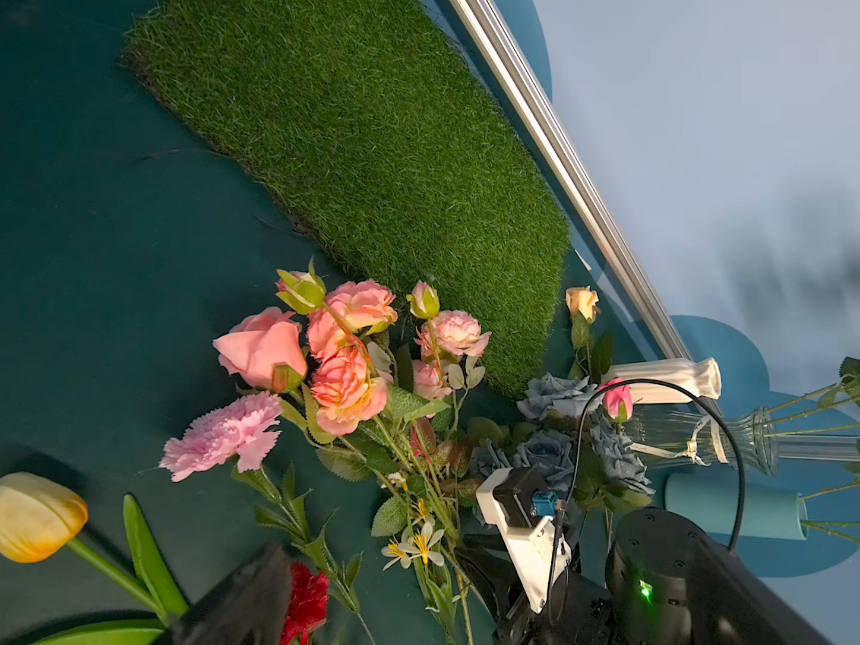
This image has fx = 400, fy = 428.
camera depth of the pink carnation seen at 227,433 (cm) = 23.9
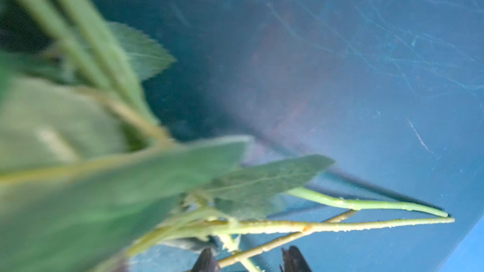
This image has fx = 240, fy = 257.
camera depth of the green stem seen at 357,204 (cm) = 18.5
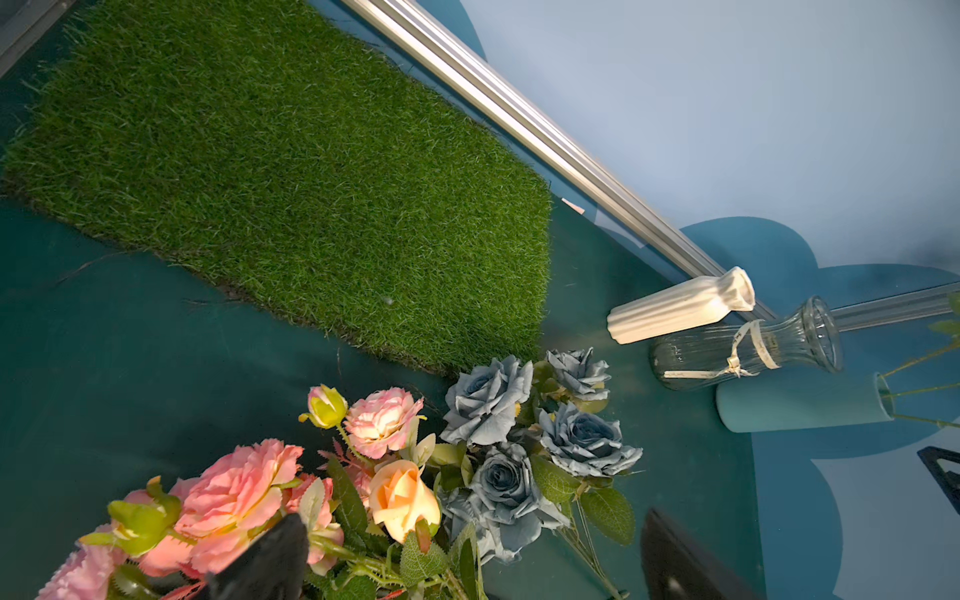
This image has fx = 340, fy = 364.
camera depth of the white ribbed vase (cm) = 42.1
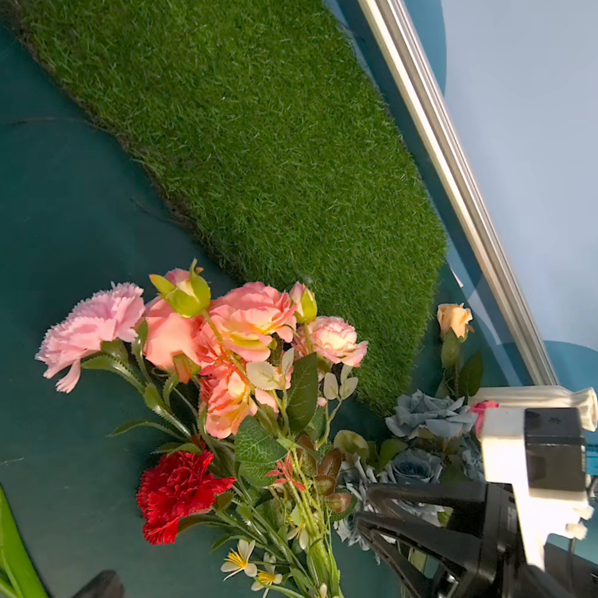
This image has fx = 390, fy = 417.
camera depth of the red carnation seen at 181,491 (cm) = 25.5
